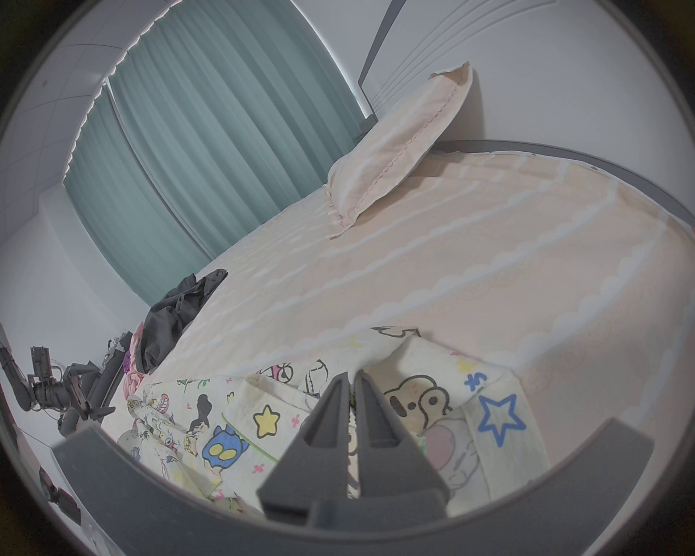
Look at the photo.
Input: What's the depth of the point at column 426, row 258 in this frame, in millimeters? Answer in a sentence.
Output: In camera coordinates, the point at column 426, row 258 has a depth of 183 millimeters.
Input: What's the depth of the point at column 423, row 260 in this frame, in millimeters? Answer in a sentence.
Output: In camera coordinates, the point at column 423, row 260 has a depth of 183 millimeters.
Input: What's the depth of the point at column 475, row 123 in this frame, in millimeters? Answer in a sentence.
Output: In camera coordinates, the point at column 475, row 123 has a depth of 287 millimeters.
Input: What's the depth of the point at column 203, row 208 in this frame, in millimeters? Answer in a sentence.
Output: In camera coordinates, the point at column 203, row 208 has a depth of 1296 millimeters.
